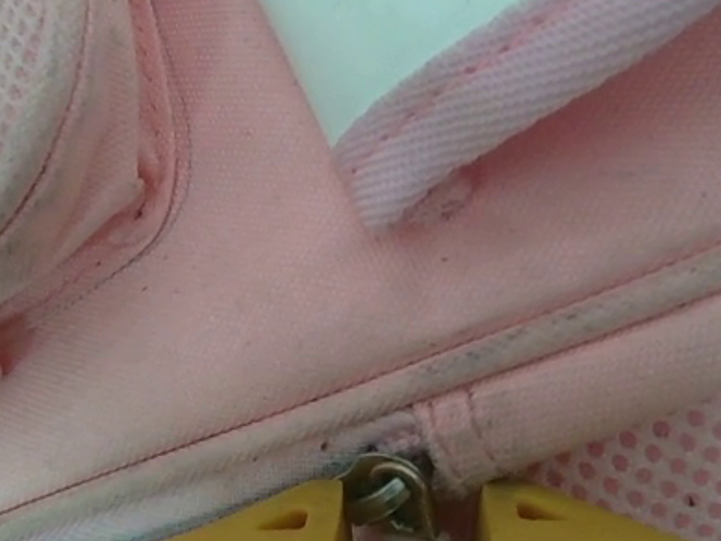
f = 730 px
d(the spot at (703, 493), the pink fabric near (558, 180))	1.6 inches.
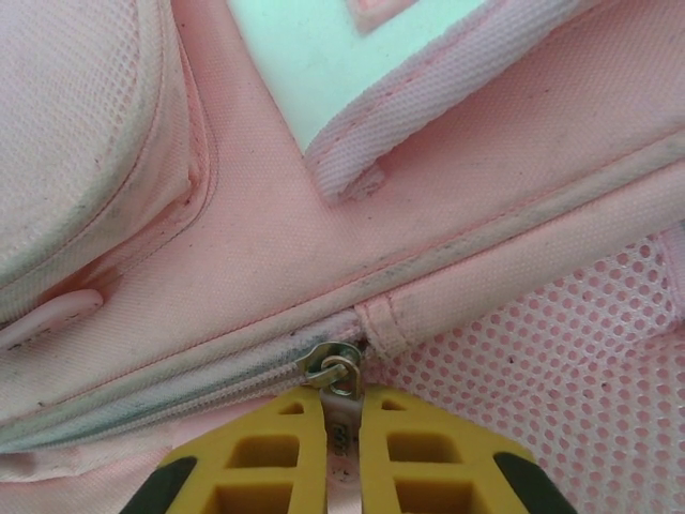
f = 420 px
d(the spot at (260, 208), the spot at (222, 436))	1.8 inches.
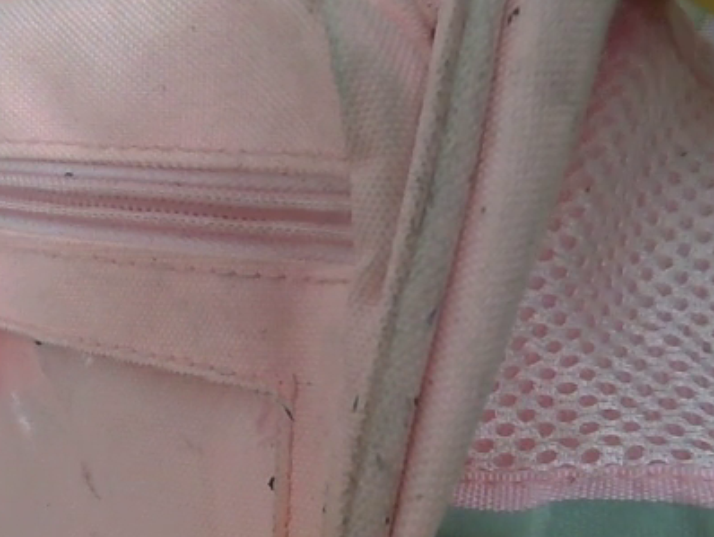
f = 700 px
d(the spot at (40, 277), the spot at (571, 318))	3.3 inches.
